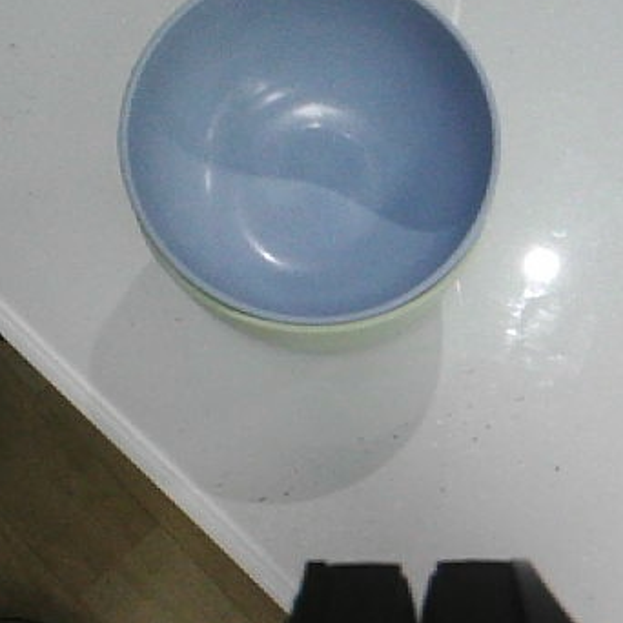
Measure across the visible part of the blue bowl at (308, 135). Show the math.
Physical span ~ 13.2 cm
Edge pixels: (121, 147), (494, 147)
Apparent span = 494 - 121 = 373 px
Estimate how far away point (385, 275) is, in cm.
35.9
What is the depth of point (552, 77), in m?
0.433
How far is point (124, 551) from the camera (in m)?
1.070
